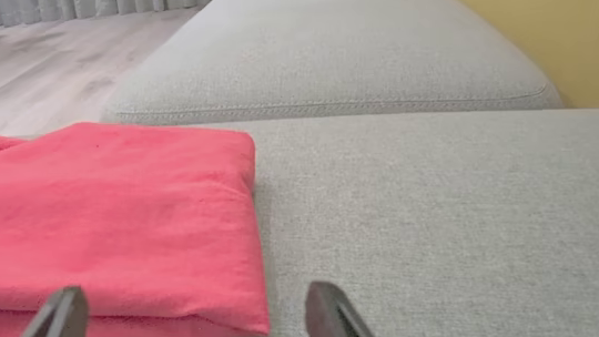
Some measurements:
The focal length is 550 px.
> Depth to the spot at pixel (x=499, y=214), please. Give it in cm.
It's roughly 29.9 centimeters from the lens.
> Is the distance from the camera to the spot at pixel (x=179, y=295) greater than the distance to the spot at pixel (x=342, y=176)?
no
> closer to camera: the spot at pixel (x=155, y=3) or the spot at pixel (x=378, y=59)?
The nearer one is the spot at pixel (x=378, y=59).
